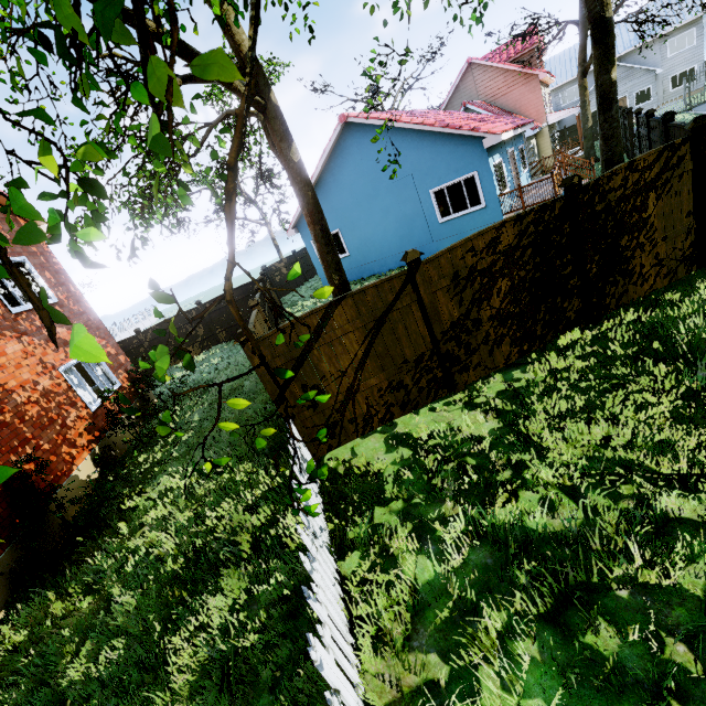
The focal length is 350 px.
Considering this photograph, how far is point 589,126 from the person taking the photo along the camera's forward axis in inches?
838

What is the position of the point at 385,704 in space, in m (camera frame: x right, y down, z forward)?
(0.26, 2.80, 2.81)

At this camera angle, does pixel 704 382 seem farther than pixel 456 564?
Yes

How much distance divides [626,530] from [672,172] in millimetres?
6129

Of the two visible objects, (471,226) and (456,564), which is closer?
(456,564)

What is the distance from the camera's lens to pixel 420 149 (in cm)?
1430

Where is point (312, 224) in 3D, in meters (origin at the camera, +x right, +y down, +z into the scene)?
(-0.93, -2.96, 8.13)

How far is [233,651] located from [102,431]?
25.1 ft

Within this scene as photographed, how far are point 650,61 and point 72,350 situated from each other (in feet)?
177

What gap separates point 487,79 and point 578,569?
32959 millimetres

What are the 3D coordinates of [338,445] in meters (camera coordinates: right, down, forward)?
(-0.26, 1.60, 6.14)

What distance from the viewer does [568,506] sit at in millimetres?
3637

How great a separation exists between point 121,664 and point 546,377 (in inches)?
271

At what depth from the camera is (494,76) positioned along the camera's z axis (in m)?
25.8

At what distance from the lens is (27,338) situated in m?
8.66

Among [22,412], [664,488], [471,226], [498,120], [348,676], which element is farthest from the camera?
[498,120]

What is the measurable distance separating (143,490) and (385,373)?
5.67 meters

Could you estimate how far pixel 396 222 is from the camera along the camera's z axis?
1634 cm

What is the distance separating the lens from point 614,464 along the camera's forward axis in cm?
388

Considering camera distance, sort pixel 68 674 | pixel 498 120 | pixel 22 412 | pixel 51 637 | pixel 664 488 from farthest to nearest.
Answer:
pixel 498 120
pixel 22 412
pixel 51 637
pixel 68 674
pixel 664 488

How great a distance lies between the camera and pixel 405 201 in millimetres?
15664

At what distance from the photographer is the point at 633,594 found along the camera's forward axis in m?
2.80

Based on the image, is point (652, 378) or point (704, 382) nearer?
point (704, 382)
